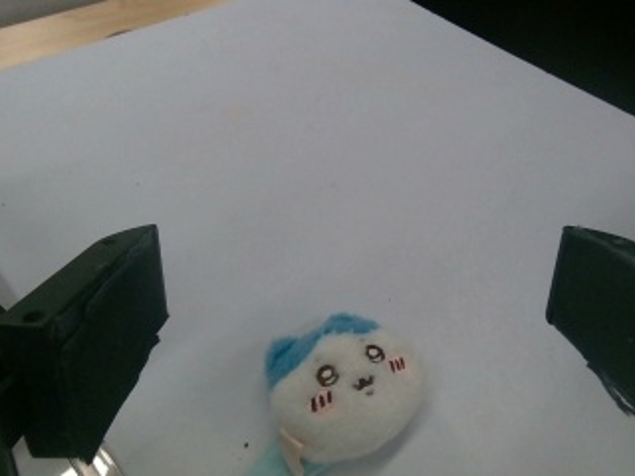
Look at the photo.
Identify the one closer to the camera: the point at (419, 187) or the point at (221, 58). Answer in JSON.
=> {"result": "point at (419, 187)"}
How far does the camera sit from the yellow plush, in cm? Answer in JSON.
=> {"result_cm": null}
